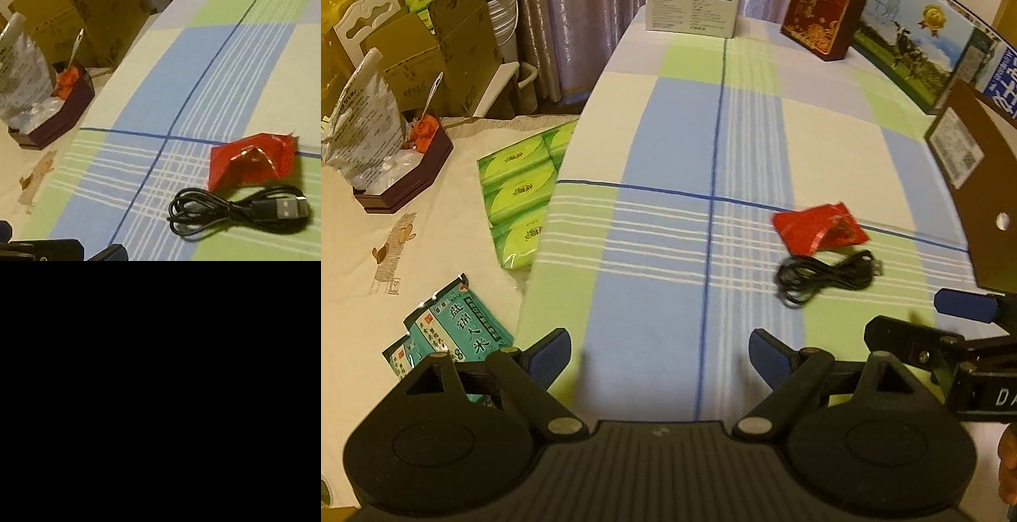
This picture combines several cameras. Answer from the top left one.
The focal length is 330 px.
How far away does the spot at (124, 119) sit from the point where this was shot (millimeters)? 353 millimeters
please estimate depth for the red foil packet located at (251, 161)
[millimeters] 218 millimeters
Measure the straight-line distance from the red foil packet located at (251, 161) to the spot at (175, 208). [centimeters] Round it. 6 centimeters
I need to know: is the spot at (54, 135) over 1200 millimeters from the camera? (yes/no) no
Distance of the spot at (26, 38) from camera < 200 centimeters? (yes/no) yes
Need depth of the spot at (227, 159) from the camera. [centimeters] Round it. 23 centimeters
